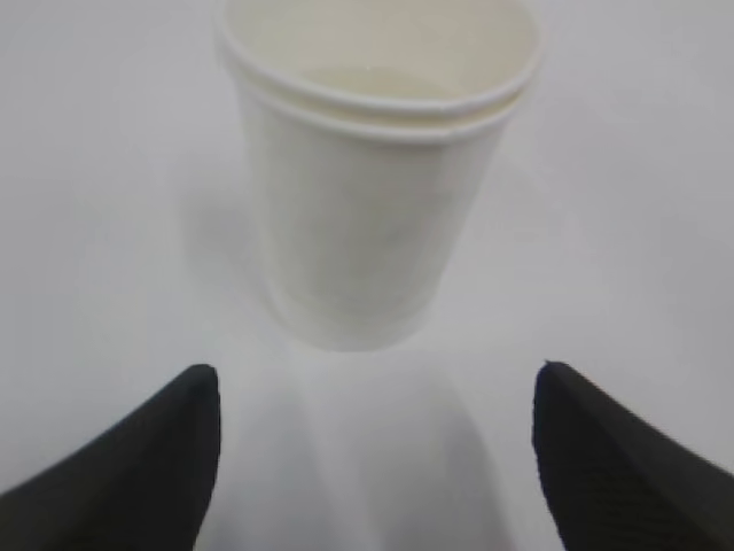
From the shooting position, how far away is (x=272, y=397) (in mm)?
156

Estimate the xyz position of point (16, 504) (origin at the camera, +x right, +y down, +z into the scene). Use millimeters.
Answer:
(-43, 31, 70)

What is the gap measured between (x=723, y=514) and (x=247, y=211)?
17.3 cm

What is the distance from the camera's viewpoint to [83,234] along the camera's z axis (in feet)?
0.631

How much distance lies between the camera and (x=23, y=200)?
20.1 cm

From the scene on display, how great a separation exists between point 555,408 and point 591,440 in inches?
0.51

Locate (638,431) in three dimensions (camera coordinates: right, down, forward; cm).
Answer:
(4.2, 2.7, 8.9)

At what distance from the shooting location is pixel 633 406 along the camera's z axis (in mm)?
168

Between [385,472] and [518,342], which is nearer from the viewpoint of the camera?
[385,472]

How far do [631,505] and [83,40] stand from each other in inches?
12.21

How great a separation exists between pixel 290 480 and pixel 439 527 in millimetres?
38

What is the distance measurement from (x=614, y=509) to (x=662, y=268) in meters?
0.153

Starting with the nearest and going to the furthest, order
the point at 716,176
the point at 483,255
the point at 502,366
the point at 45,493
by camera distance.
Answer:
the point at 45,493 → the point at 502,366 → the point at 483,255 → the point at 716,176

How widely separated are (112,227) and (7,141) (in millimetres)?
69

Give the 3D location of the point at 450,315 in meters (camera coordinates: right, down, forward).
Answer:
(0.027, 0.019, 0.186)

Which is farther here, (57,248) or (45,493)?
(57,248)

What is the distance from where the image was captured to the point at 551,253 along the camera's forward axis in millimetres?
213

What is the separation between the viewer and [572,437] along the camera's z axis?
0.098 m

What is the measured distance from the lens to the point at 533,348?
180 mm

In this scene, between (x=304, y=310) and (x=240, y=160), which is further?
(x=240, y=160)

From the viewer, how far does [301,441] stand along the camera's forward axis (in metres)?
0.148

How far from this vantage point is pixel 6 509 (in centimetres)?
6.9

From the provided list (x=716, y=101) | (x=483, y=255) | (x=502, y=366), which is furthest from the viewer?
(x=716, y=101)
